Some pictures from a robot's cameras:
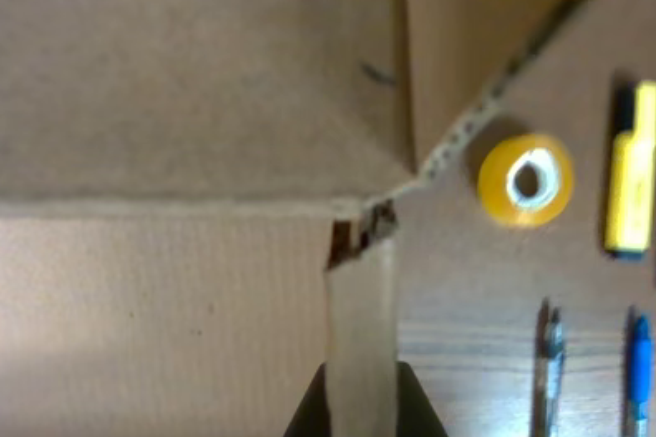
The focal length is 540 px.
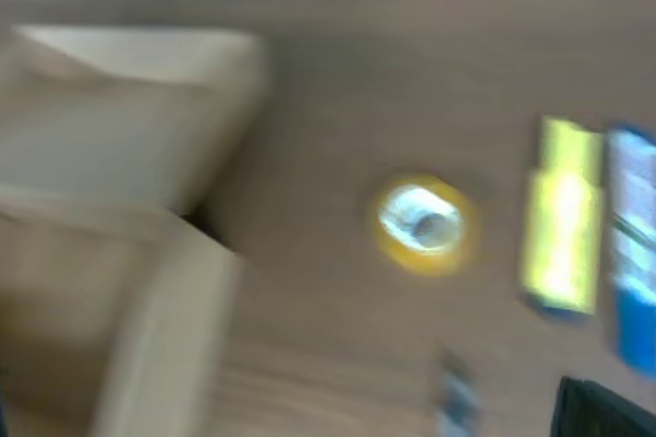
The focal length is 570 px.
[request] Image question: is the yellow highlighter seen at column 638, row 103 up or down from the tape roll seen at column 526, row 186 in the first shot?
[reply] up
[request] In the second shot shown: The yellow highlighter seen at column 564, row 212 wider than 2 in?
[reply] No
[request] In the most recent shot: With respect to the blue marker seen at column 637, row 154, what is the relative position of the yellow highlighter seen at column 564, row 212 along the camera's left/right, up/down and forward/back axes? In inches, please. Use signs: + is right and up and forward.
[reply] -1.9, -1.4, -0.3
